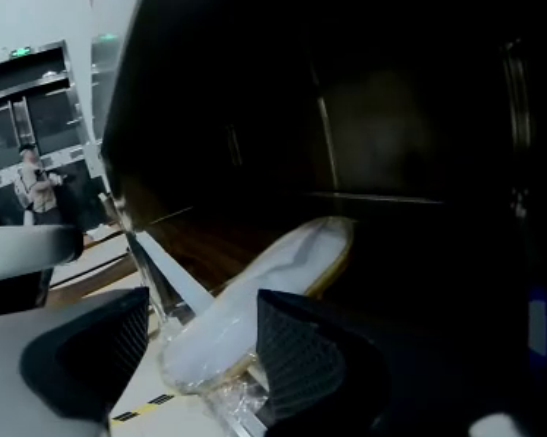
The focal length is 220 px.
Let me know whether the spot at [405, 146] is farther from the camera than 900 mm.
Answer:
Nope.
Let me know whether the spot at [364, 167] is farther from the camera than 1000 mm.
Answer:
Nope.
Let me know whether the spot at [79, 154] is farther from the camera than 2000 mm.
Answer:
Yep.
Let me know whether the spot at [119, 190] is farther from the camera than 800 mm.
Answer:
Nope.
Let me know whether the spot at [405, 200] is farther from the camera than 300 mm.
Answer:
Yep.
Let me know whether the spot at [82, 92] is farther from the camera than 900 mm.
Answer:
Yep.
